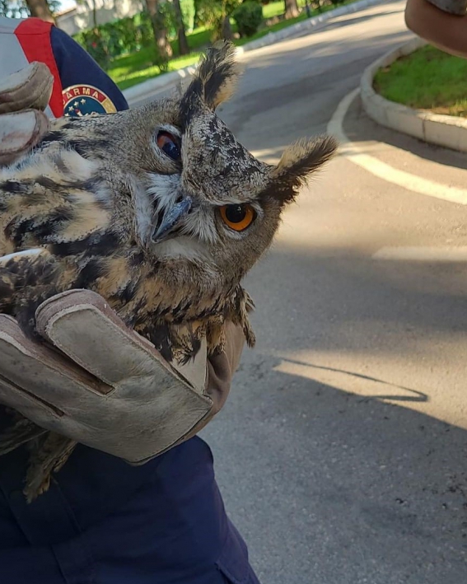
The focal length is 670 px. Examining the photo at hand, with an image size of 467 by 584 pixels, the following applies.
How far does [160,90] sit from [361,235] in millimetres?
12405

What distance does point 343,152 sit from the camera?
6.88 metres

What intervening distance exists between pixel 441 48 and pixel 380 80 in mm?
6258

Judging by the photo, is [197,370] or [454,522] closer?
[197,370]

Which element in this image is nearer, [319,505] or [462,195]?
[319,505]

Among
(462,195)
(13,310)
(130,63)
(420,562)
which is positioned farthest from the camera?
(130,63)

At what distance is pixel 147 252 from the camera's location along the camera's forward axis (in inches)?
51.3

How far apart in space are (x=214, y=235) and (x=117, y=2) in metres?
52.1

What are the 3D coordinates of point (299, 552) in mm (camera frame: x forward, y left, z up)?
(2528, -250, -988)

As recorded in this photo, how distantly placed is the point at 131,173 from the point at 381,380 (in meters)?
2.31

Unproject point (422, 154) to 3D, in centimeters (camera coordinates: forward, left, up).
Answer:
(631, -176, 128)

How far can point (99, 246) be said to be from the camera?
124 centimetres

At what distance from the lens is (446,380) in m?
3.21

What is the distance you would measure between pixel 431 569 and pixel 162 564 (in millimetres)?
1307

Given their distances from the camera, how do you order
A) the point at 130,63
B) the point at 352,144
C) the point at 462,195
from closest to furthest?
the point at 462,195 → the point at 352,144 → the point at 130,63

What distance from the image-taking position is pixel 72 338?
112 cm

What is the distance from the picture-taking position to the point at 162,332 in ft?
4.61

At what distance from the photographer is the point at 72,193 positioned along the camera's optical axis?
1.28m

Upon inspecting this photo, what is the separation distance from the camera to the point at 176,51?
25.9m

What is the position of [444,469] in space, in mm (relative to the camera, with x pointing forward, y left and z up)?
(2715, -855, -722)

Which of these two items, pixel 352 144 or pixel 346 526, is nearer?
pixel 346 526

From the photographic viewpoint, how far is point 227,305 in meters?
1.49

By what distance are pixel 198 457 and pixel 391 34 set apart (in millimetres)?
14340
